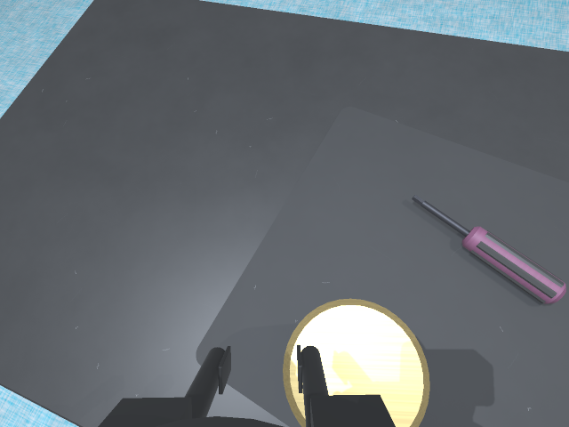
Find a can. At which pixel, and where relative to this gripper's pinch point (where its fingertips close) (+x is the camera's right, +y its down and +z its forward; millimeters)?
(362, 358), offset (47, 20, 44)

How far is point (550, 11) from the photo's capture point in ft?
4.077

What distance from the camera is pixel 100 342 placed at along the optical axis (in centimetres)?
30.3

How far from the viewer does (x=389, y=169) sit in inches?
13.23

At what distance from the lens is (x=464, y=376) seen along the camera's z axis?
0.259m

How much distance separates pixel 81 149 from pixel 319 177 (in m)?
0.279

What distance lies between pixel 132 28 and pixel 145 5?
4.7 centimetres

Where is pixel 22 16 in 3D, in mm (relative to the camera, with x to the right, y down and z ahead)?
(-1237, -930, 1603)

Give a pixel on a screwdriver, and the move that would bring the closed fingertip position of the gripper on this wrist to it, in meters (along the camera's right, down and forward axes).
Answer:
(505, 260), offset (0.182, -0.018, 0.139)

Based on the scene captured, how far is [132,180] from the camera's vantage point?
36.9cm

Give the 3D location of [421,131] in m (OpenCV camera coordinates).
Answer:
(0.141, -0.085, 0.349)

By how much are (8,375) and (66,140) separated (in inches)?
9.89

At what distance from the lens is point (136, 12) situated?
483 mm

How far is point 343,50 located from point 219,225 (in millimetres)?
259

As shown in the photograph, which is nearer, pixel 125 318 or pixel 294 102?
pixel 125 318

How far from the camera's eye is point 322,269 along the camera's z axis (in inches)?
11.99

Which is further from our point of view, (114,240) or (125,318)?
(114,240)

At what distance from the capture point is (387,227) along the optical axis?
313 mm
